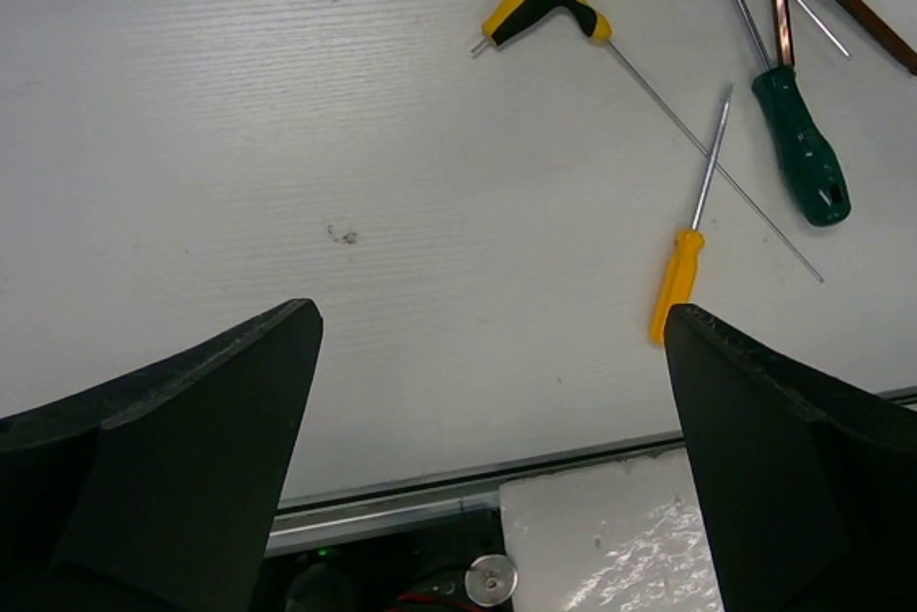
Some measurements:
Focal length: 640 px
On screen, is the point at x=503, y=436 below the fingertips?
Yes.
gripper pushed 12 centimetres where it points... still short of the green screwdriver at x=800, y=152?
Yes.
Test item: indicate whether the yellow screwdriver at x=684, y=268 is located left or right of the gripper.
right
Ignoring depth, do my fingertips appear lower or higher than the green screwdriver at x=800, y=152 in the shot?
Lower.
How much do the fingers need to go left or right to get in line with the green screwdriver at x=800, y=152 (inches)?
right 6.6
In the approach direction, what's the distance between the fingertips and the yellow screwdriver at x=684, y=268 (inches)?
5.5
